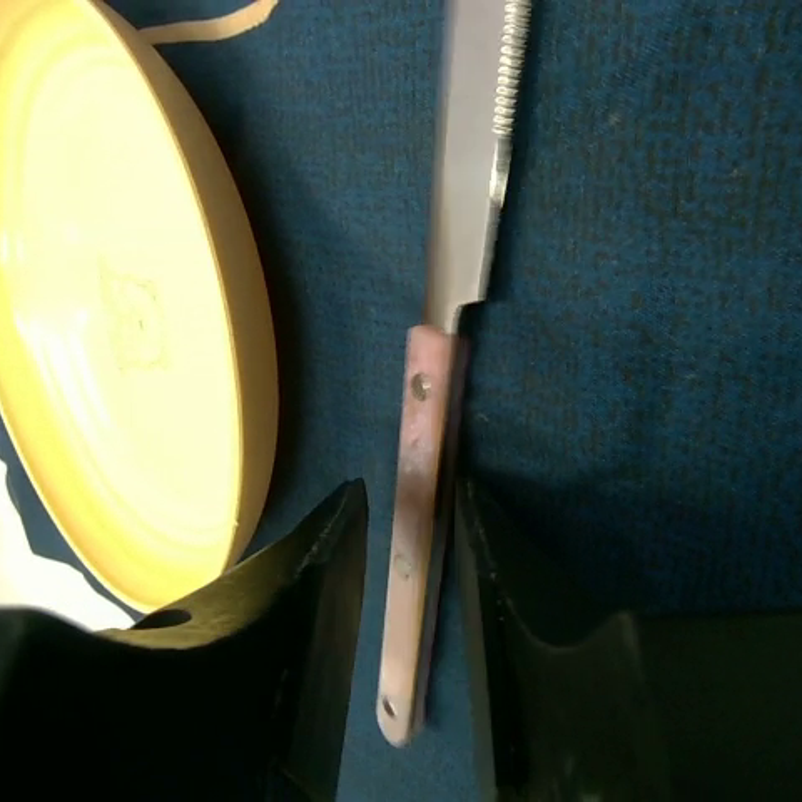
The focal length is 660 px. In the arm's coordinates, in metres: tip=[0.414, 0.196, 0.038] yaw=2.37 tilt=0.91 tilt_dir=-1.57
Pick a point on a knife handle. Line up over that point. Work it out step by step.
Knife handle: at (428, 485)
Where the gripper would land: (411, 491)
Offset right in the image ≈ 0.008 m
Offset up in the image ≈ 0.003 m
Image right, in the arm's axes = (cos(yaw), sin(yaw)) = (cos(2.37), sin(2.37)) = (-0.717, 0.697)
Image up, in the arm's axes = (-sin(yaw), cos(yaw)) = (-0.697, -0.717)
Move = offset right × image right + offset up × image up = 0.008 × (-0.717, 0.697) + 0.003 × (-0.697, -0.717) = (-0.008, 0.003) m
Target = tip + move = (0.414, 0.196) + (-0.008, 0.003) = (0.406, 0.199) m
Length of the move = √((-0.008)² + 0.003²) = 0.009 m
Lined up before moving (within 0.02 m)? 0.009 < 0.02, so yes
